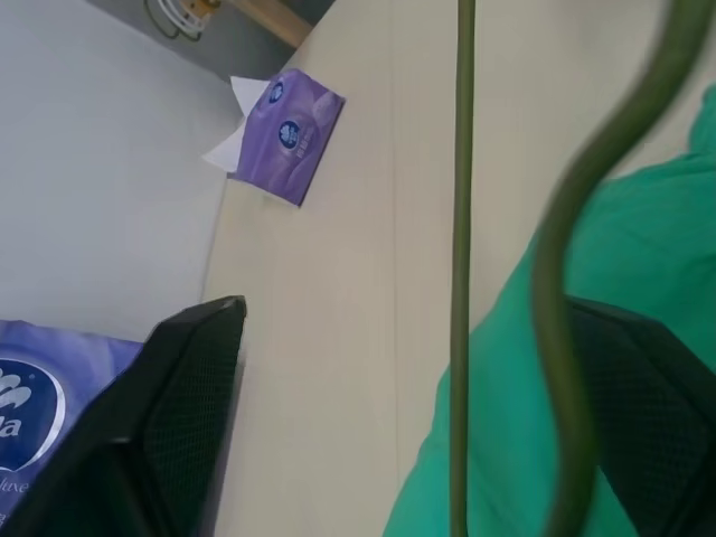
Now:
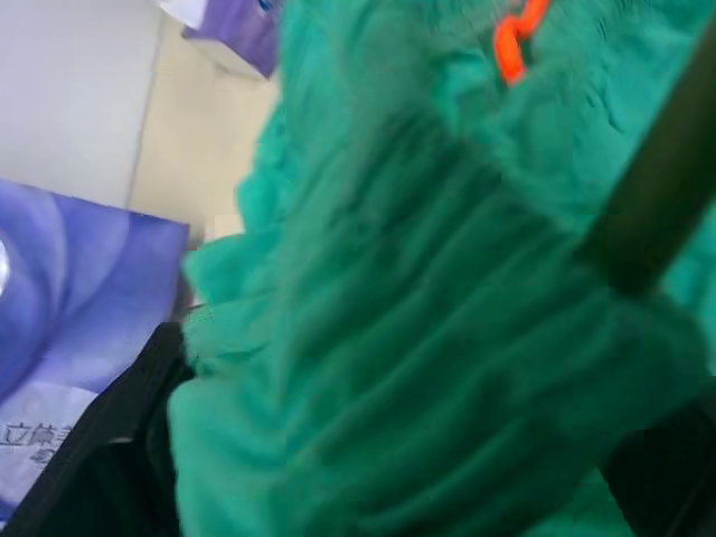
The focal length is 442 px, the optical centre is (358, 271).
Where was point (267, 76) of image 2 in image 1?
[298, 203]
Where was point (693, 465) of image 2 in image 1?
on the gripper
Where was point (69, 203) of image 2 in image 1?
[121, 346]
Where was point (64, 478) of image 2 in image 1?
on the gripper
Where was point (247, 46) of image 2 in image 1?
[276, 182]
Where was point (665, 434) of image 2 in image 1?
out of view
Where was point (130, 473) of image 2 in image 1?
on the gripper
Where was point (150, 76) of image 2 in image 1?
[220, 202]
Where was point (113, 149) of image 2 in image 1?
[186, 273]
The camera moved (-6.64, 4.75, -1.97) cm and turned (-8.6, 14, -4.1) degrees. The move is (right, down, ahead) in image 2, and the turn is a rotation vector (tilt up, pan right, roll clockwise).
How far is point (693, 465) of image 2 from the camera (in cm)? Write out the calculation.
Match in image 1: it moves with the camera, so can't triangulate
Depth by eye ≈ 6.2 cm
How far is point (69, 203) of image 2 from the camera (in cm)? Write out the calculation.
Match in image 1: (121, 346)
Lens distortion: small
Corrected for the turn = (121, 346) rotated by (8.6, -14, 4.1) degrees = (-42, 262)
Parallax in x = -42 - 69 = -111 px
Pixels from centre = -42 - 358 = -400 px
Depth = (focal length * move right - pixels from centre * move ahead) / parallax = (442 * (-6.64) - (-400) * (-1.97)) / (-111) = (-2934.88 - 788) / (-111) = -3722.88 / (-111) = 33.5 cm
